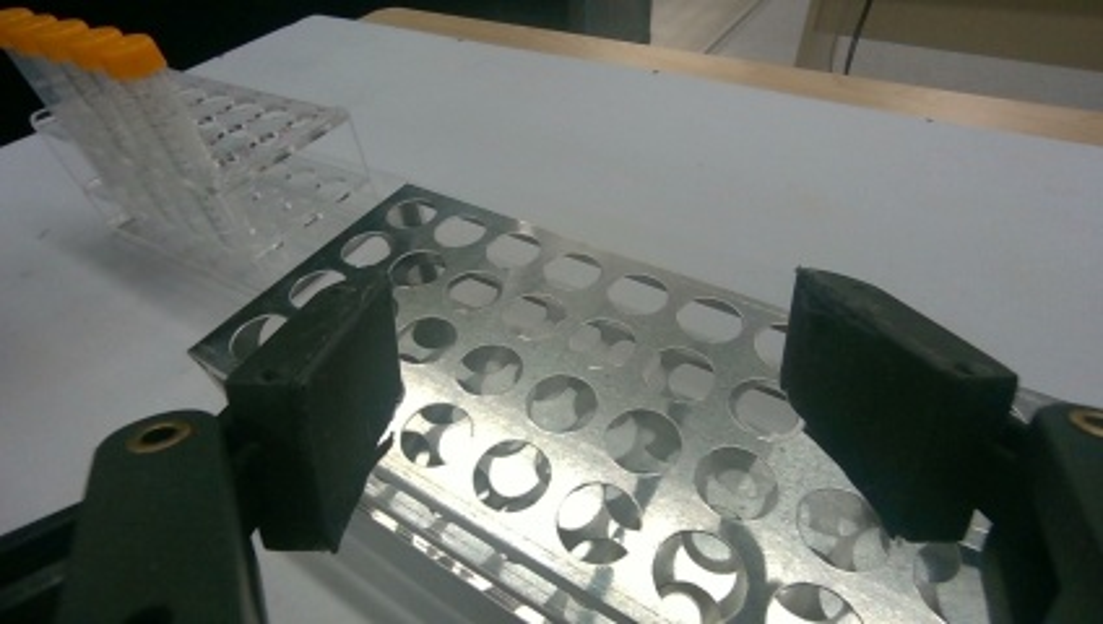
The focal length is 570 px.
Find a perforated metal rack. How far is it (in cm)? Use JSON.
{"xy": [602, 474], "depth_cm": 13.3}
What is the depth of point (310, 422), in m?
0.071
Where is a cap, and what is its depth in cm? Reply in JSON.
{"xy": [131, 55], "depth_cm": 22.4}
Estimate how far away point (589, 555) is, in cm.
12.0
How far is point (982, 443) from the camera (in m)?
0.072
